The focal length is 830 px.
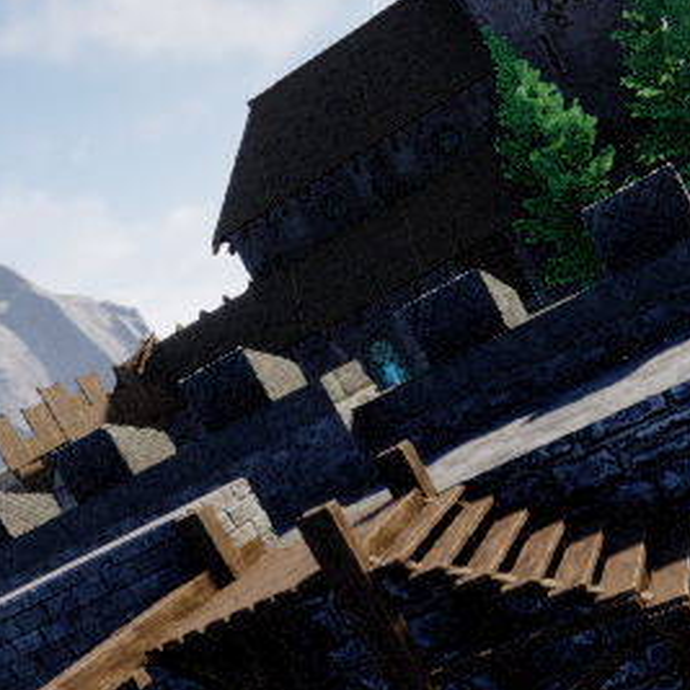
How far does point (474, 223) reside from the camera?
108 ft

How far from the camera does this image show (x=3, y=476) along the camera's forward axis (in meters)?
66.5

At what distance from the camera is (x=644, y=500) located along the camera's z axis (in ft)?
24.6

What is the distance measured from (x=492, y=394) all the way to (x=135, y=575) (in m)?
5.10

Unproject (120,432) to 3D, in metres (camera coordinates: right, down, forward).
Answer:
(-3.62, 1.53, 15.12)

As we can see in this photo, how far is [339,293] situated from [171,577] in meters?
27.1

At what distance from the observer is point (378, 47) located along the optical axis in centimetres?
3864

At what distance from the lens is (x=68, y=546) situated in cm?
1490

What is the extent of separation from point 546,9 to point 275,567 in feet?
101

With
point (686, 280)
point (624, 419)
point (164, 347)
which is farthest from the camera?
point (164, 347)

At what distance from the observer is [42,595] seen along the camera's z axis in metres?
10.2

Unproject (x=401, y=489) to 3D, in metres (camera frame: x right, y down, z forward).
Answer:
(0.61, 1.47, 8.37)

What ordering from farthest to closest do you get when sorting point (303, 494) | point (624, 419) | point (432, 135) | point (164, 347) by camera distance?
point (164, 347) → point (432, 135) → point (303, 494) → point (624, 419)

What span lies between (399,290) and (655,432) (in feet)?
90.7

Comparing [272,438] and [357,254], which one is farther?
[357,254]

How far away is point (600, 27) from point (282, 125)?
15434 millimetres

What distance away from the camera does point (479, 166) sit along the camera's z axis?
3373cm

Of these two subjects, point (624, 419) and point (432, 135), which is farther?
point (432, 135)

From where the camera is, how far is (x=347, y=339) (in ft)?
119

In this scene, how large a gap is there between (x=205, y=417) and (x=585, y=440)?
307 inches

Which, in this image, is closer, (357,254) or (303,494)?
(303,494)

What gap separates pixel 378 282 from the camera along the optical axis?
34966 millimetres

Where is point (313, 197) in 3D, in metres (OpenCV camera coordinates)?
(-1.05, -6.55, 39.00)
